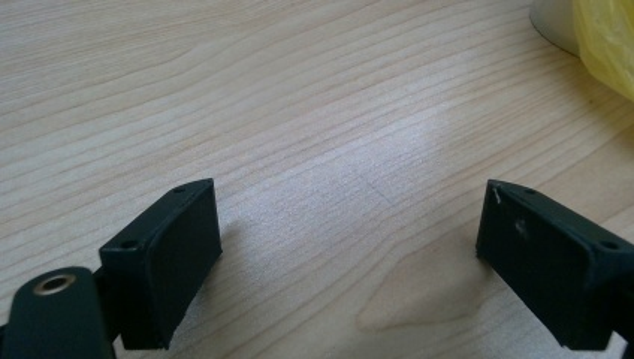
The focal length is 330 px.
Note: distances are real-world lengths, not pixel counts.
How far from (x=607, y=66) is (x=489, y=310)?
10.5 centimetres

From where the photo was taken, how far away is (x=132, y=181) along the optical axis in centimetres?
11.1

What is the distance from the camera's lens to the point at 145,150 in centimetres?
11.7

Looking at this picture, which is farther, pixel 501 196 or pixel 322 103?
pixel 322 103

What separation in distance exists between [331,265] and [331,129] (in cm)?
5.1

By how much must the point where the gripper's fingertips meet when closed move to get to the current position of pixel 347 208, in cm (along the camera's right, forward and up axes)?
(0.0, -0.6, -0.2)

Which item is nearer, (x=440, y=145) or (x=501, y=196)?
(x=501, y=196)

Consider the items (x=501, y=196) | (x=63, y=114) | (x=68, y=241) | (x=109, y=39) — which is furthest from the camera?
(x=109, y=39)

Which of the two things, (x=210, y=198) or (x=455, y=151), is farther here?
(x=455, y=151)

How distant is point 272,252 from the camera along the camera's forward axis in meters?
0.100

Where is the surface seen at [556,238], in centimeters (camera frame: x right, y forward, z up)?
(4.8, 6.5, -1.2)

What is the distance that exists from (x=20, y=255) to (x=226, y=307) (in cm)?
6.7

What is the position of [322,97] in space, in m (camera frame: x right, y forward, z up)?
(0.002, 0.130, 0.033)

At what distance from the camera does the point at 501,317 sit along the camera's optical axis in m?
0.092

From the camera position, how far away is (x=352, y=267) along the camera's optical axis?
99 millimetres

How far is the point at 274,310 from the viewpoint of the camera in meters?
0.092

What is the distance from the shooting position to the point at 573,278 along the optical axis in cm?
6.2

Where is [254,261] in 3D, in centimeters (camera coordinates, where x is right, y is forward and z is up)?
(-1.9, 9.9, -2.5)

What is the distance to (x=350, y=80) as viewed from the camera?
13.5 cm

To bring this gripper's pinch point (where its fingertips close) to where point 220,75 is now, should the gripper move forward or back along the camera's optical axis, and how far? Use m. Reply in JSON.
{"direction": "forward", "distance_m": 0.021}

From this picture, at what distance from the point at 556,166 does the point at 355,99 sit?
0.077m

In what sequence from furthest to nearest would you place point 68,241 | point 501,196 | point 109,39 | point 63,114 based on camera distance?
1. point 109,39
2. point 63,114
3. point 68,241
4. point 501,196

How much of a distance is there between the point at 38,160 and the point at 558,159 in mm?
187

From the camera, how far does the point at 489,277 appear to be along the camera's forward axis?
0.097m

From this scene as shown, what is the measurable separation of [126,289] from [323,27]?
133 mm

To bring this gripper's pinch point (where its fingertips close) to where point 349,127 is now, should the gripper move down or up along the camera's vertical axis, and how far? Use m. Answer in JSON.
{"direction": "up", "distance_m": 0.027}

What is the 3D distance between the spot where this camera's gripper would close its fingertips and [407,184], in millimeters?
22
